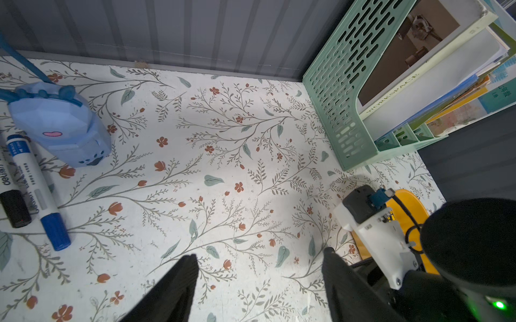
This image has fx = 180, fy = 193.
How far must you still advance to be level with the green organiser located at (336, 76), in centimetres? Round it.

Estimated 36 cm.

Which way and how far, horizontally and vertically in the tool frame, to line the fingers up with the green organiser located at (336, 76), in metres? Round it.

Move the gripper 0.17 m to the right and 0.06 m up.

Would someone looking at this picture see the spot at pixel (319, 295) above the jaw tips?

No.

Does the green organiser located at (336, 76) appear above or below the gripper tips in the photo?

The green organiser located at (336, 76) appears above the gripper tips in the photo.

